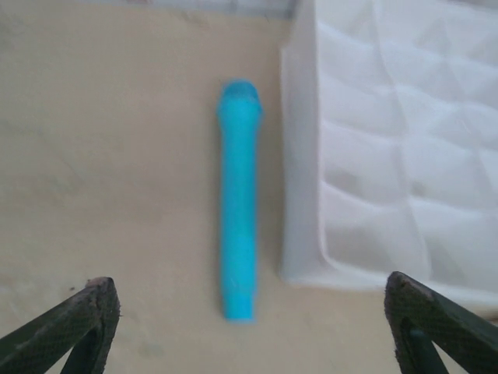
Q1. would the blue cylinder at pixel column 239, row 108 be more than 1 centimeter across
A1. Yes.

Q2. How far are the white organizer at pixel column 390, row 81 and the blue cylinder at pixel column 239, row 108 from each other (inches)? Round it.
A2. 6 inches.

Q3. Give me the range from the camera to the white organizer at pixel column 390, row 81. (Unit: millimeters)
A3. 306 millimeters.

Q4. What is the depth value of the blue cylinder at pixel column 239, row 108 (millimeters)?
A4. 300 millimeters.

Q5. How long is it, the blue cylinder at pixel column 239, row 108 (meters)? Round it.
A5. 0.23 meters.

